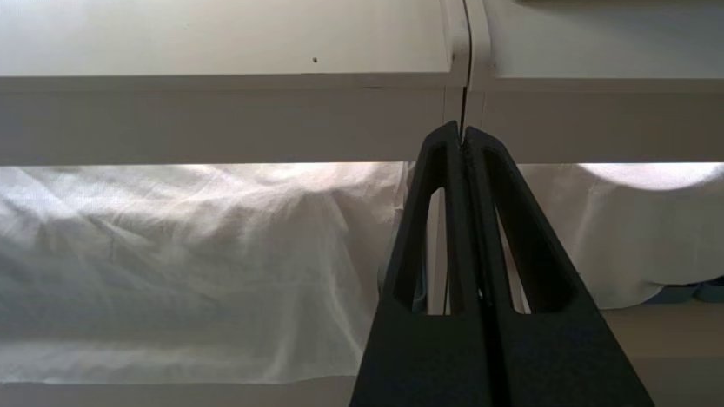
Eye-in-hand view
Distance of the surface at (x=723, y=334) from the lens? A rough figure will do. 798 mm.
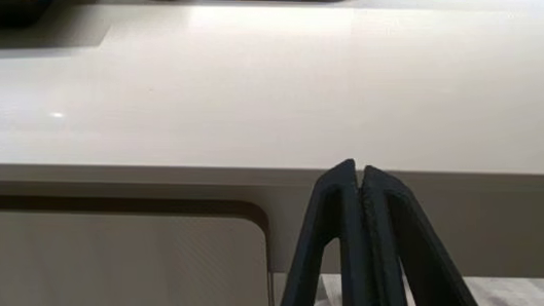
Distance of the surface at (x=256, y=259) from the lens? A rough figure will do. 442 mm.
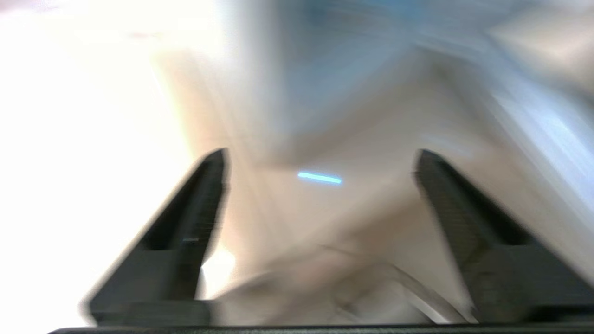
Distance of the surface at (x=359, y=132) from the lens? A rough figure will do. 453 mm.
